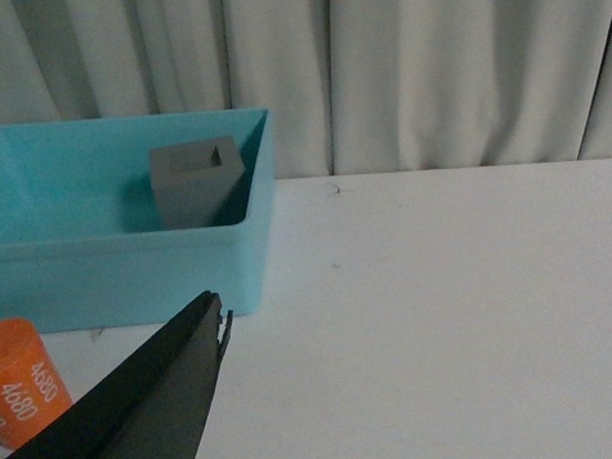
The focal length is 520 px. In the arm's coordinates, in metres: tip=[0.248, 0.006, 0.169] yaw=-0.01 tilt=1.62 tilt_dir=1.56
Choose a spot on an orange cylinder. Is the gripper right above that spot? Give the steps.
Orange cylinder: at (1, 364)
Where the gripper would land: below the image
Error right in the image ~ -0.238 m
Error up in the image ~ 0.146 m
Image right, in the arm's axes = (cos(yaw), sin(yaw)) = (cos(-0.01), sin(-0.01)) = (1.000, -0.010)
Image up, in the arm's axes = (-sin(yaw), cos(yaw)) = (0.010, 1.000)
Move = error right * image right + error up * image up = -0.238 * (1.000, -0.010) + 0.146 * (0.010, 1.000) = (-0.237, 0.148) m
New position = tip + move = (0.248, 0.006) + (-0.237, 0.148) = (0.011, 0.154) m
Distance to move = sqrt((-0.237)**2 + 0.148**2) = 0.279 m
Lined up (within 0.02 m)? 0.279 >= 0.02, so no
